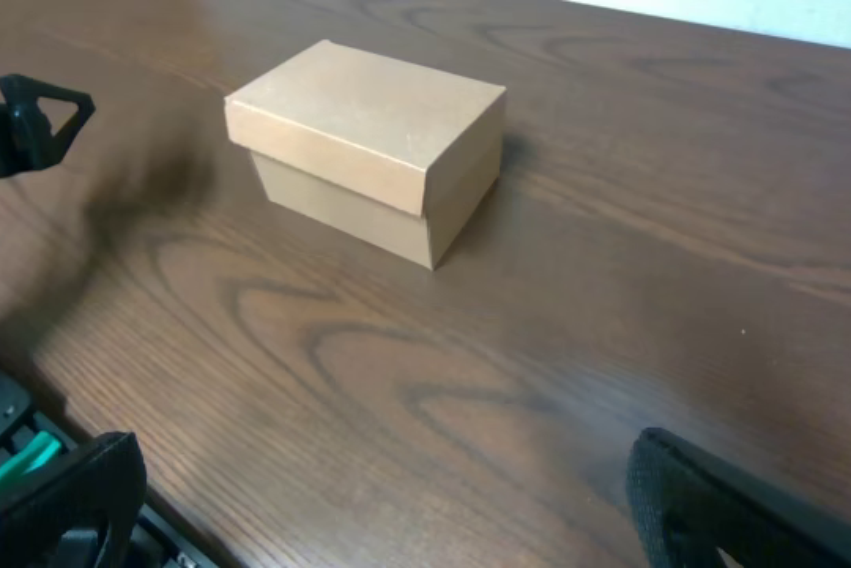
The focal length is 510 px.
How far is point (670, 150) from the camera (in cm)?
49.5
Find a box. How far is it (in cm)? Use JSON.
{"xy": [366, 128], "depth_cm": 38.8}
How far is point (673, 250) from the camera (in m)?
0.43
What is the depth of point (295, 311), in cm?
44.3
